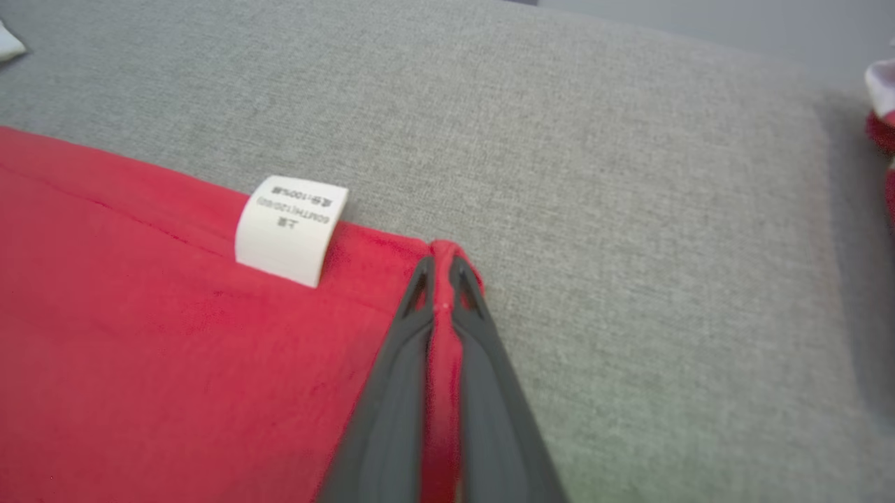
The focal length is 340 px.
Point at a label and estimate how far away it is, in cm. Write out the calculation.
Location: (294, 207)
Opposite edges: (271, 273), (303, 180)
Apparent size = √((303 − 271)² + (273 − 180)²) = 98 px
Real size ≈ 3.0 cm
Depth = focal length × real size ÷ apparent size = 340 × 3.0 ÷ 98 = 10.4 cm
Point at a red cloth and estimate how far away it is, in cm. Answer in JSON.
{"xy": [184, 364], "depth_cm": 8.8}
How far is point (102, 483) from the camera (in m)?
0.08
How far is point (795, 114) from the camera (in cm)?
13.9
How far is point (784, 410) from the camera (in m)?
0.09
